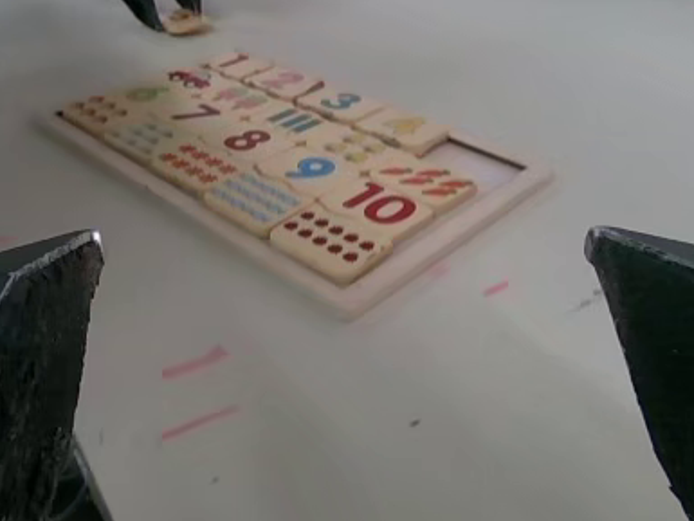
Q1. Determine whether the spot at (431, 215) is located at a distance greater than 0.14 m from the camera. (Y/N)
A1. Y

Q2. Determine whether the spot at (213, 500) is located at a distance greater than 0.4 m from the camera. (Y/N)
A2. N

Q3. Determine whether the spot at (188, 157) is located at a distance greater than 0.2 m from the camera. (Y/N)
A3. Y

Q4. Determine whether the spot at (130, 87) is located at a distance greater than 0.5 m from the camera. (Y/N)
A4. N

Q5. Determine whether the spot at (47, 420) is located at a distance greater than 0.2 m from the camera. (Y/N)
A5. N

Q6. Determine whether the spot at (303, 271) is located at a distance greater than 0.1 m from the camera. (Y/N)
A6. Y

